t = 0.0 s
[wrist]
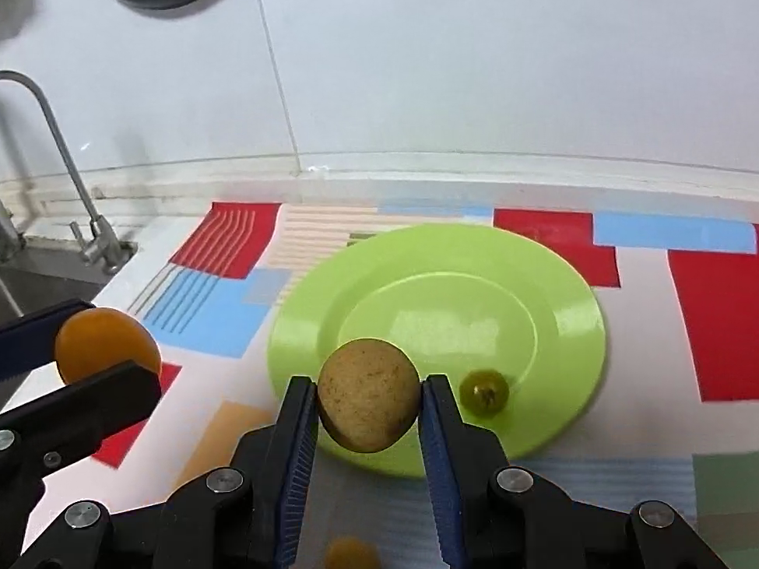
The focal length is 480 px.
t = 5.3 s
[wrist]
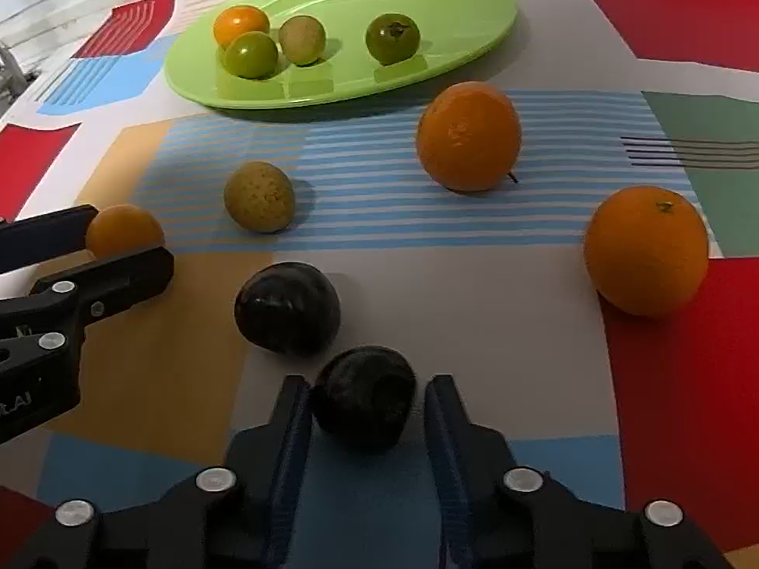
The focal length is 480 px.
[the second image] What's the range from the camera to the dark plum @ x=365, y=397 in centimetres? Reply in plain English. I'd estimate 11.0 cm.
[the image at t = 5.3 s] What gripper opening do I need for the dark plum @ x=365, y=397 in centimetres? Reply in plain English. Looks like 2.5 cm.
